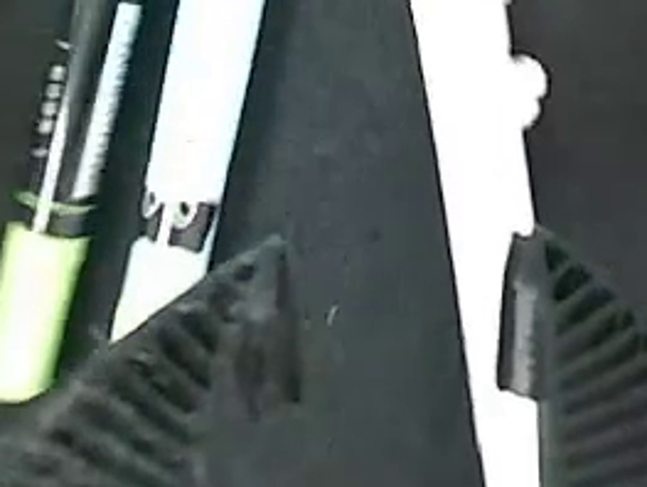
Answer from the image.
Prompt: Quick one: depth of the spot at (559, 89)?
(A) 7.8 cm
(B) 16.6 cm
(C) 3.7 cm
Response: (B)

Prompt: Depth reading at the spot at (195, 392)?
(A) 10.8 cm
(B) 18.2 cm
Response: (A)

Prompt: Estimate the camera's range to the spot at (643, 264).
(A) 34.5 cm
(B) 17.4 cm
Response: (B)

